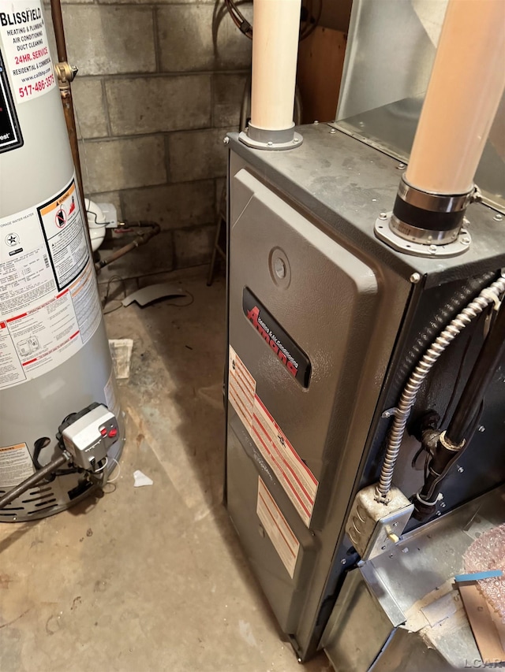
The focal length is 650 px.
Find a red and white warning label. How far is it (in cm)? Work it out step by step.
Location: (271, 439)
Opposite edges: (230, 346), (308, 525)
Apparent span = sqrt((308 - 230)**2 + (525 - 346)**2) = 195 px
Actual span ~ 33.3 cm
Distance from the camera = focal length * actual span / apparent span = 650 * 33.3 / 195 = 111.0 cm
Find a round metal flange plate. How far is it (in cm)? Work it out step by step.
Location: (419, 246)
Opposite edges: (375, 233), (466, 250)
Apparent span = sqrt((466 - 375)**2 + (250 - 233)**2) = 93 px
Actual span ~ 10.7 cm
Distance from the camera = focal length * actual span / apparent span = 650 * 10.7 / 93 = 74.8 cm
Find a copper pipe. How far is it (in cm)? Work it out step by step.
Location: (132, 243)
Opposite edges: (95, 269), (155, 222)
Apparent span = sqrt((155 - 95)**2 + (269 - 222)**2) = 76 px
Actual span ~ 24.4 cm
Distance from the camera = focal length * actual span / apparent span = 650 * 24.4 / 76 = 208.7 cm
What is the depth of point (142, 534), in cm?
151.5
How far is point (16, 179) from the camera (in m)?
1.085
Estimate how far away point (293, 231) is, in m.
0.853
